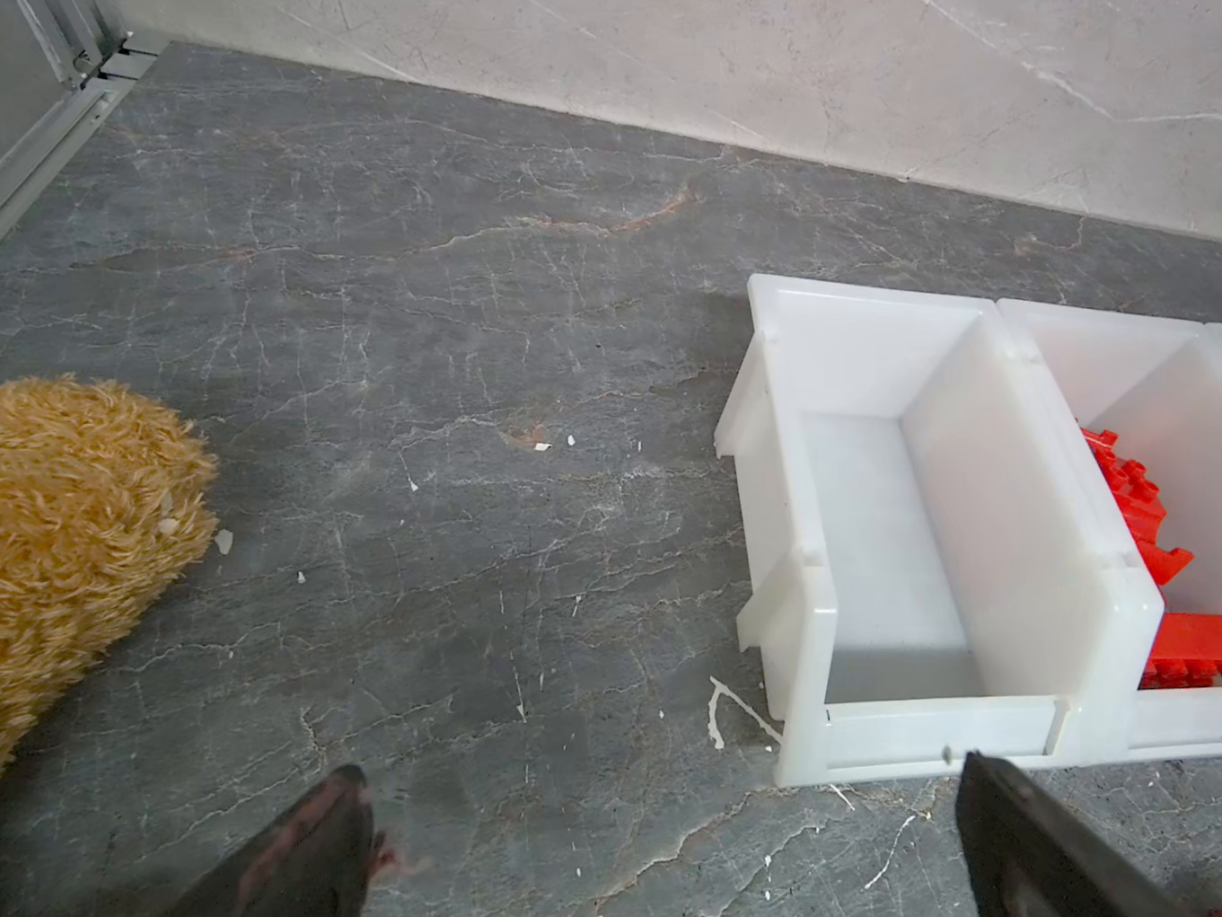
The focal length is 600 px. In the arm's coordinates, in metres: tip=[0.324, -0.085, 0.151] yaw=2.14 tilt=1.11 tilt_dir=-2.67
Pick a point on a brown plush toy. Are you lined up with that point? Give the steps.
Brown plush toy: pixel (6, 527)
Where the gripper would land if lowered straight down: (598, 882)
Gap right in the image ≈ -0.159 m
Gap up in the image ≈ 0.063 m
Image right, in the arm's axes = (cos(yaw), sin(yaw)) = (cos(2.14), sin(2.14)) = (-0.539, 0.842)
Image up, in the arm's axes = (-sin(yaw), cos(yaw)) = (-0.842, -0.539)
Move = gap right * image right + gap up * image up = -0.159 * (-0.539, 0.842) + 0.063 * (-0.842, -0.539) = (0.033, -0.168) m
Goal = tip + move = (0.324, -0.085) + (0.033, -0.168) = (0.357, -0.253) m
Distance to move = sqrt(0.033^2 + (-0.168)^2) = 0.171 m
Lined up (within 0.02 m)? 0.171 >= 0.02, so no
